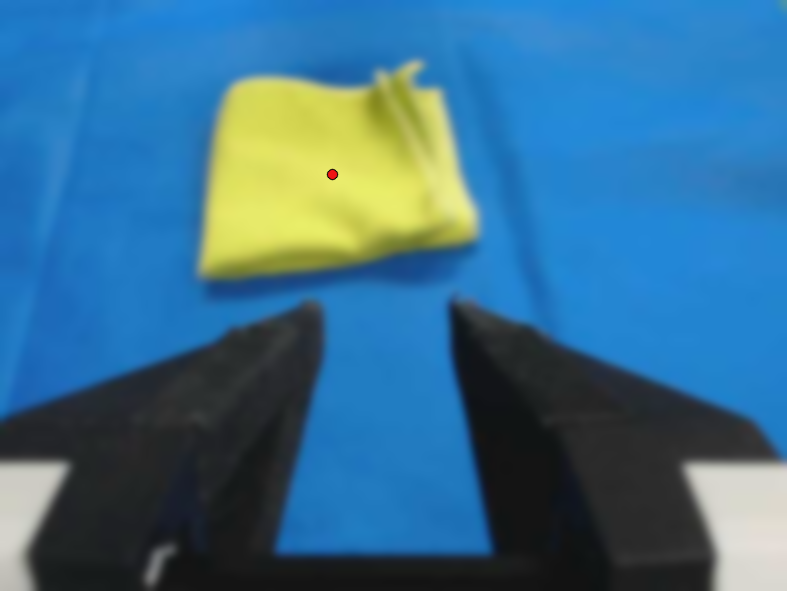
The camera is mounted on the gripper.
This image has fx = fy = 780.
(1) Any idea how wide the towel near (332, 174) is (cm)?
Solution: 14.9 cm
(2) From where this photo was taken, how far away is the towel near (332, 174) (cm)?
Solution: 45.5 cm
